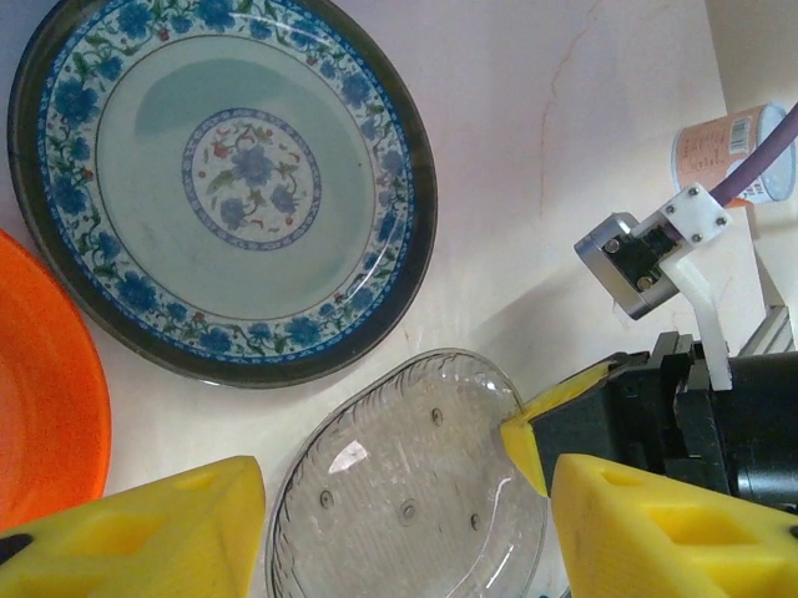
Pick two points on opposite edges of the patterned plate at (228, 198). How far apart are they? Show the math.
True span ≈ 14.9 cm
Opposite edges: (18, 193), (434, 193)
Span in pixels = 434 - 18 = 416 px
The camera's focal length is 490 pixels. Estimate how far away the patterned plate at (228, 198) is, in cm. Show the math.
Depth = focal length * true span / span in pixels = 490 * 14.9 / 416 = 17.6 cm
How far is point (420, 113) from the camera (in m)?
0.239
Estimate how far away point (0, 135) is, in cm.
14.2
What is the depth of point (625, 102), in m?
0.356
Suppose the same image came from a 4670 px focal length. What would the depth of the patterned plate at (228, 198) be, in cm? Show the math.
Depth = focal length * true span / span in pixels = 4670 * 14.9 / 416 = 167.3 cm
